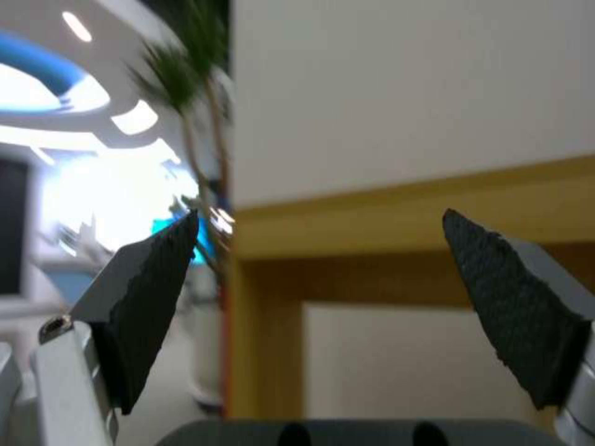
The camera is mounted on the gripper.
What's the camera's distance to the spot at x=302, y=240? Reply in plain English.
The distance between the lens and the spot at x=302, y=240 is 68.3 centimeters.
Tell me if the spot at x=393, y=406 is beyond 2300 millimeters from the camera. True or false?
false
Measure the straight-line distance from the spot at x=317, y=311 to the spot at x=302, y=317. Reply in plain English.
Taking depth into account, the spot at x=317, y=311 and the spot at x=302, y=317 are 19.9 centimeters apart.
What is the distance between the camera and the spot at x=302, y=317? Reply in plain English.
The spot at x=302, y=317 has a depth from the camera of 110.0 centimeters.
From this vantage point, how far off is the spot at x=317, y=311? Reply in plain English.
From the viewpoint of this photo, the spot at x=317, y=311 is 128.6 centimeters away.
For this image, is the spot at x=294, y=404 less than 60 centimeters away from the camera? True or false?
false
